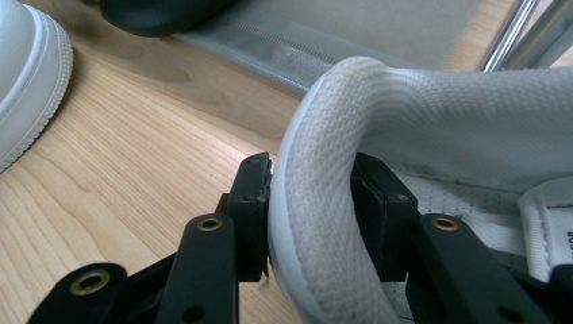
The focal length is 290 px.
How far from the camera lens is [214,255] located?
0.062 metres

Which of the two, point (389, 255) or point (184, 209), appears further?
point (184, 209)

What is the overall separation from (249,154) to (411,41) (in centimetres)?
11.6

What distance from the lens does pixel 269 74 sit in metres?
0.180

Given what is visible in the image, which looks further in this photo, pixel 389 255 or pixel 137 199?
pixel 137 199

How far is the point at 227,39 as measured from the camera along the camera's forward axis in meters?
0.195

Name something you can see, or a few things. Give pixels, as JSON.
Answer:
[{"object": "white sneaker", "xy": [433, 122]}]

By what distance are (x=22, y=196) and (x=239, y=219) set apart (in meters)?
0.194

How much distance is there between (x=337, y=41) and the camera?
181mm

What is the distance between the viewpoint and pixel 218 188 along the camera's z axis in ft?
0.540

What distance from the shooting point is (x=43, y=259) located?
0.168 m

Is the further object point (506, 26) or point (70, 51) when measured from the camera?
point (70, 51)

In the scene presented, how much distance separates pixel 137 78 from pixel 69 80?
6.0 cm

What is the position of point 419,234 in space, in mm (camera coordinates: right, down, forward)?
(32, 17, 69)

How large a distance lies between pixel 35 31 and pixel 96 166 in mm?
96

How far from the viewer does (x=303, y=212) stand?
65mm

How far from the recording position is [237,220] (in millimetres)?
75

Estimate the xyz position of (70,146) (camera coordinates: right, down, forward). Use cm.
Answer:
(-14.4, -1.0, 19.6)
